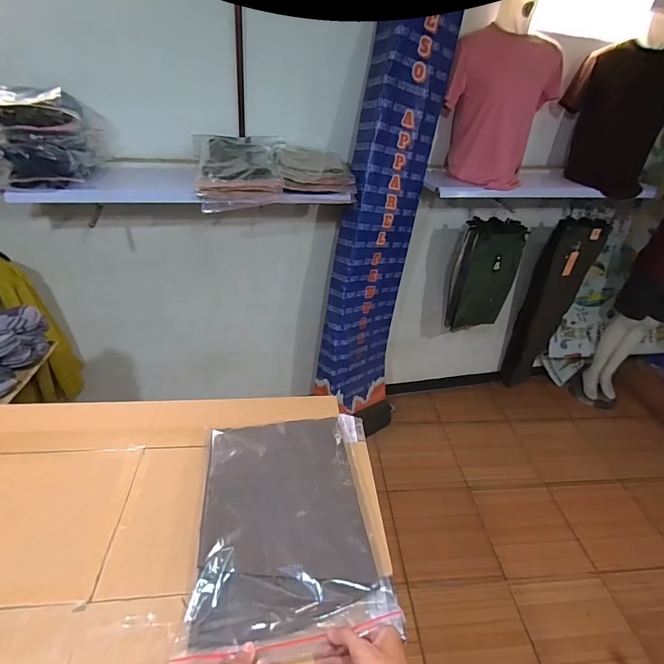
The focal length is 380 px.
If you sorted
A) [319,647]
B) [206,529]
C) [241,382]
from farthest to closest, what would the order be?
[241,382] > [206,529] > [319,647]

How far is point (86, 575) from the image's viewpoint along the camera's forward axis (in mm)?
549

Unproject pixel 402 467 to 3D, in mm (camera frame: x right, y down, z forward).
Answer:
(345, 661, 1847)

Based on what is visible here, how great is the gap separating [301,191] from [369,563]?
123.4cm

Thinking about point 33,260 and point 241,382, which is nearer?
point 33,260

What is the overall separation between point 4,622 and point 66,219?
144.7cm

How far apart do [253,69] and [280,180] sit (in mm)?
615

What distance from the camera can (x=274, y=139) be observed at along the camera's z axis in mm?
1621

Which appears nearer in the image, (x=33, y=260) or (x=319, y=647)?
(x=319, y=647)

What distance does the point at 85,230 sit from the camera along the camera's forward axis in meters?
1.574

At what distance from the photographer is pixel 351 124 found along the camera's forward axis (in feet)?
5.340

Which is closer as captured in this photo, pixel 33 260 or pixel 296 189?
pixel 296 189

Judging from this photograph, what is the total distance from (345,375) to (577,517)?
120.2cm

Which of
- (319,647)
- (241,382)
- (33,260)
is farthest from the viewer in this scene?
(241,382)

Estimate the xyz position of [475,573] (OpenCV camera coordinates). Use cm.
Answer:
(56.4, 95.0, 148.9)

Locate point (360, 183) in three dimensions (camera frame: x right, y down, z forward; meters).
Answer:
(0.112, -0.575, 1.470)

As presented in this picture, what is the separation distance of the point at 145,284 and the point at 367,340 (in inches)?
42.48

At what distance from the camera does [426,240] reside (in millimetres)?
1953

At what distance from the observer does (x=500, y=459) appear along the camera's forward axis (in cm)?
188.3

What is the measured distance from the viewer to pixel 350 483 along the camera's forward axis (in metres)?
0.673

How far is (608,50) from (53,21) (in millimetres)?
2096

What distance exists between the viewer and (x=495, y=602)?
141.2cm

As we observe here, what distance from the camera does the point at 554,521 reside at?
1.675 metres
